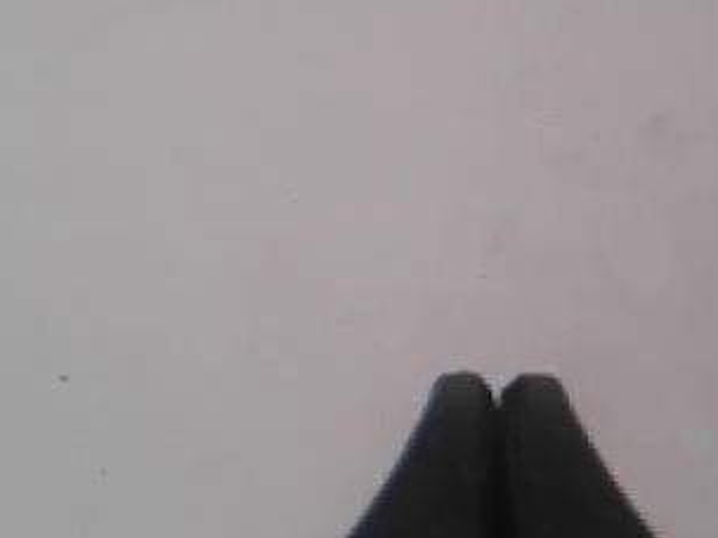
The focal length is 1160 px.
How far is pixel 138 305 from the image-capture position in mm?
296

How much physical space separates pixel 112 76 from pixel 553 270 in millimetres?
141

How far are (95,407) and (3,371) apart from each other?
27mm

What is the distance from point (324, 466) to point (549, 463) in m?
0.173

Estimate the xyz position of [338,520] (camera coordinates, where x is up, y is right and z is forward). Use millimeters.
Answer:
(-54, -4, 259)

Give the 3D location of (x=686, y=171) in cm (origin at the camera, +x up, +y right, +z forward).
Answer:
(2.4, 8.1, 28.0)

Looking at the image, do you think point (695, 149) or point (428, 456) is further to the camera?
point (695, 149)

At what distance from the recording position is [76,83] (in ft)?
1.103

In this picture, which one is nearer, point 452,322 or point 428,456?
point 428,456

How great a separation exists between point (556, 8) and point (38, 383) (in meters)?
0.164

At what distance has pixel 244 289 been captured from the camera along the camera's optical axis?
0.292m

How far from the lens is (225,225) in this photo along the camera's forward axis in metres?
0.302

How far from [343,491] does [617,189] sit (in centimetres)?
9.7

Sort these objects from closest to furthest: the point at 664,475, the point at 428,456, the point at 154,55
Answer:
the point at 428,456
the point at 664,475
the point at 154,55

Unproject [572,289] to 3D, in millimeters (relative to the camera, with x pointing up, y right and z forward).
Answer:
(-5, 50, 272)

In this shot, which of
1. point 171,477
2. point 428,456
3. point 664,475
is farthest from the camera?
point 171,477

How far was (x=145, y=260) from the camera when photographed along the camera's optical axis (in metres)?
0.302

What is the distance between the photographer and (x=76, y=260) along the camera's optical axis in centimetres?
30.7

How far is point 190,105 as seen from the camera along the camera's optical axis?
0.324 metres

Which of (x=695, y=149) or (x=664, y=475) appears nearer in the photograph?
(x=664, y=475)

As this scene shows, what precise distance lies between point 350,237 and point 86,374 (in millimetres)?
70

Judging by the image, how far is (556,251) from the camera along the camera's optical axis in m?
0.277

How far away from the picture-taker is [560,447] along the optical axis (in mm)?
99
